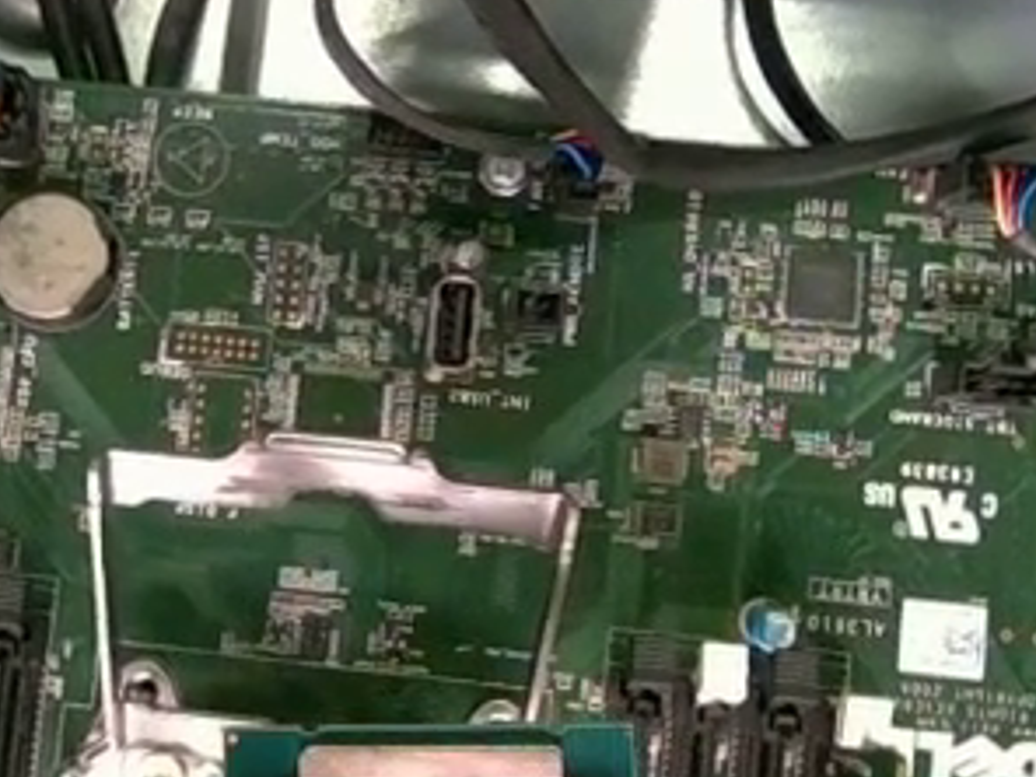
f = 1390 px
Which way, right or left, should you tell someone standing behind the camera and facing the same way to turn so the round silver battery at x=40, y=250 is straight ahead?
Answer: Left.
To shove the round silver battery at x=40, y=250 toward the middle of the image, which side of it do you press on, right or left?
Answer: Left.
